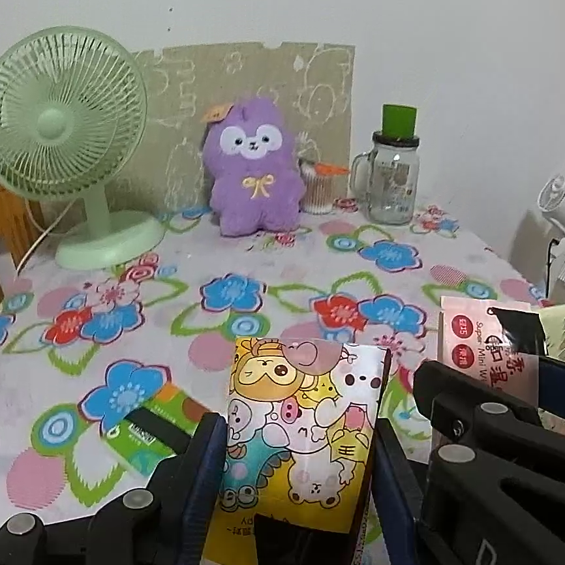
Question: From where the camera stands, is the yellow cartoon tissue pack or the green desk fan closer?
Answer: The yellow cartoon tissue pack is closer to the camera.

Question: From where the camera stands, is the green packet or the purple plush closer?
Answer: The green packet is closer to the camera.

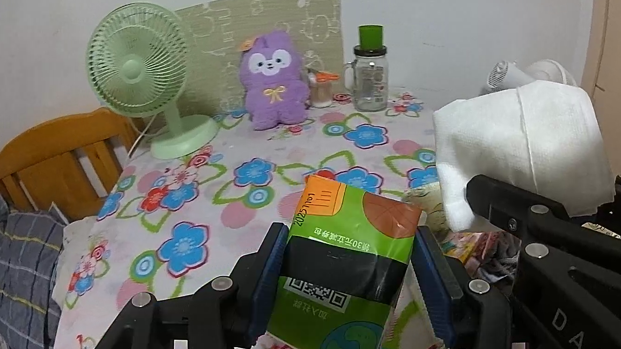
Question: From where the camera stands, is the green lid or the green desk fan closer?
Answer: The green desk fan is closer to the camera.

Question: From where the camera stands, is the purple plush toy or the flowered table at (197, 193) closer?
Answer: The flowered table is closer to the camera.

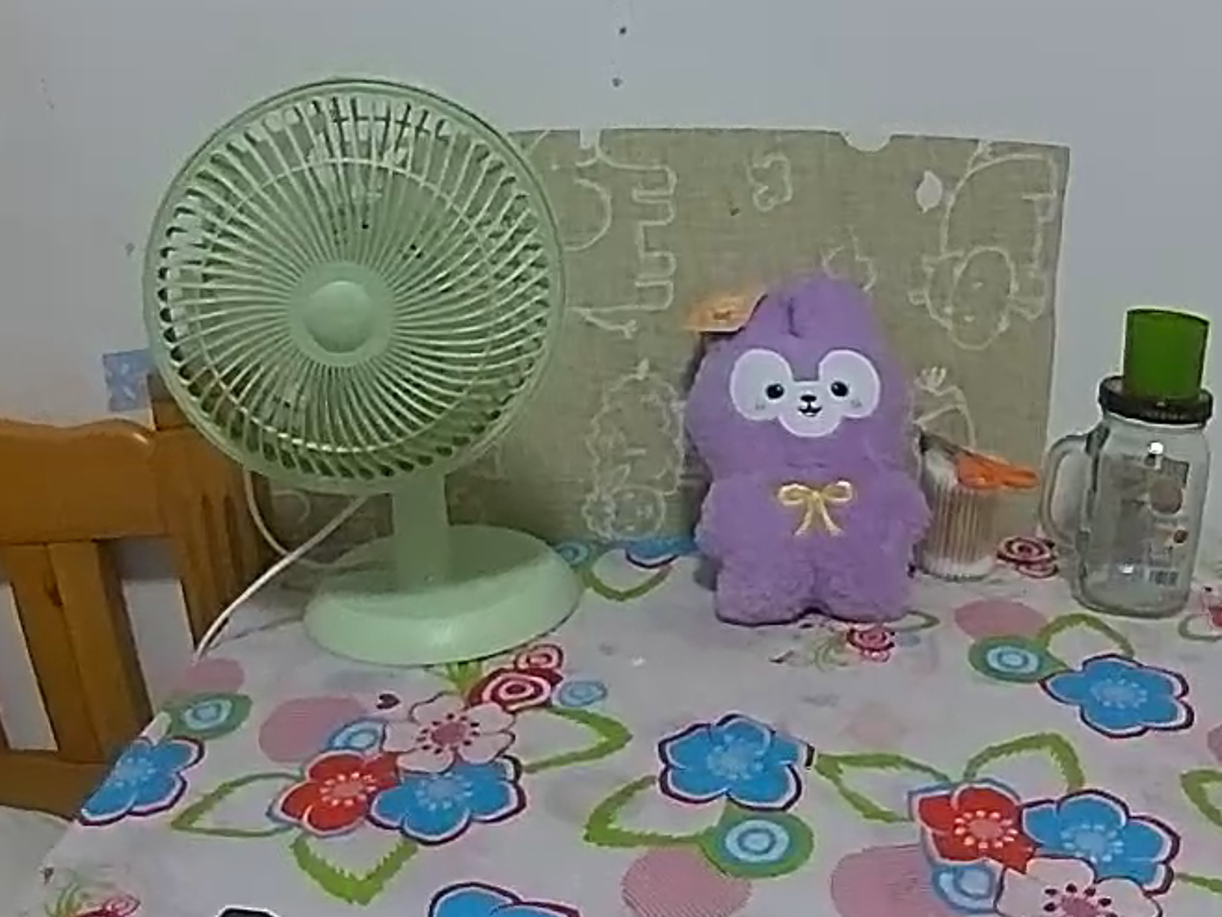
Question: From where the camera stands, is the flower-patterned tablecloth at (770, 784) or the plush toy closer?
Answer: The flower-patterned tablecloth is closer to the camera.

